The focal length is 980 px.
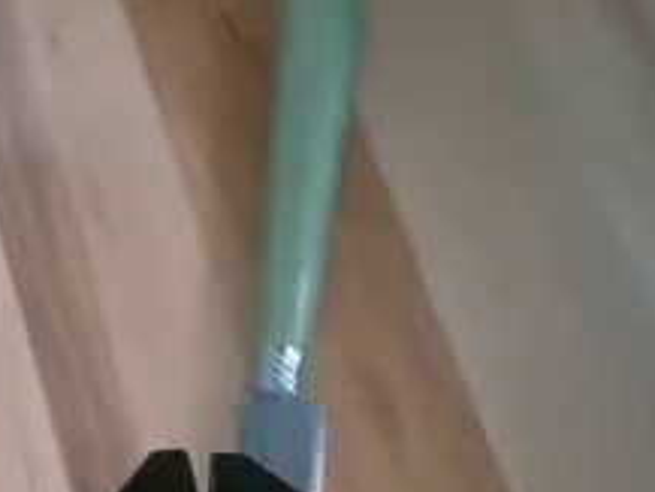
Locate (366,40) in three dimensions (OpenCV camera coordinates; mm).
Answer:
(8, -48, 242)

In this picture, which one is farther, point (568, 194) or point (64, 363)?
point (568, 194)

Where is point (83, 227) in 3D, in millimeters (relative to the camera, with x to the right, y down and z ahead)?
(-56, -4, 220)

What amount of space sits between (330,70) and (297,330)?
61mm

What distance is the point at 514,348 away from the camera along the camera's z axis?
22.2cm

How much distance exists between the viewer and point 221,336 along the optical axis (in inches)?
8.50

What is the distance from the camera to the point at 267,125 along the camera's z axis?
0.233 metres

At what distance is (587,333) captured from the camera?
8.85 inches

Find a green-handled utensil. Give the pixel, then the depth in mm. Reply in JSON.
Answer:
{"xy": [306, 110], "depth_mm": 230}

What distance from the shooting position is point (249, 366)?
21.4 centimetres

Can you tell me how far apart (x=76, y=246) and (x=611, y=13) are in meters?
0.135

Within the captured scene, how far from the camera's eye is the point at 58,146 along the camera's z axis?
0.742 ft

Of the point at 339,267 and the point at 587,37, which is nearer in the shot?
the point at 339,267

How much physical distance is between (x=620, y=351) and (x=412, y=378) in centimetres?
4.4

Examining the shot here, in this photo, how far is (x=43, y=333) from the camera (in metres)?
0.212

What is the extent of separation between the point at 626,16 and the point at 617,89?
0.019 m

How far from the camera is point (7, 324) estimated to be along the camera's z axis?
0.212 metres
